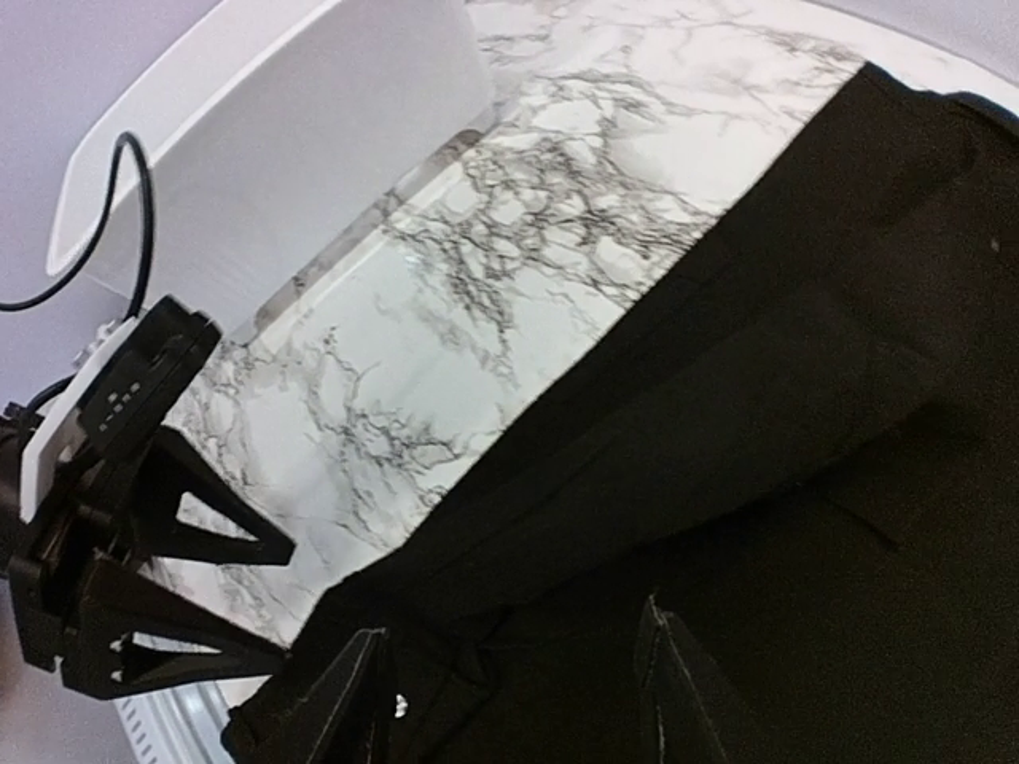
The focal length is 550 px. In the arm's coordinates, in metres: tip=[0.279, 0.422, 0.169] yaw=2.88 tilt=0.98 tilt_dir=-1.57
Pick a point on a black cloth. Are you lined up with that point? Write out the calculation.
Black cloth: pixel (780, 454)
Going straight down, the gripper lands at: (622, 641)
Error right in the image ~ 0.070 m
Error up in the image ~ 0.056 m
Image right, in the arm's axes = (cos(yaw), sin(yaw)) = (cos(2.88), sin(2.88)) = (-0.966, 0.259)
Image up, in the arm's axes = (-sin(yaw), cos(yaw)) = (-0.259, -0.966)
Move = error right * image right + error up * image up = 0.070 * (-0.966, 0.259) + 0.056 * (-0.259, -0.966) = (-0.082, -0.036) m
Goal = tip + move = (0.279, 0.422) + (-0.082, -0.036) = (0.197, 0.386) m
Distance to move = sqrt((-0.082)**2 + (-0.036)**2) = 0.090 m
Lined up (within 0.02 m)? 0.090 >= 0.02, so no
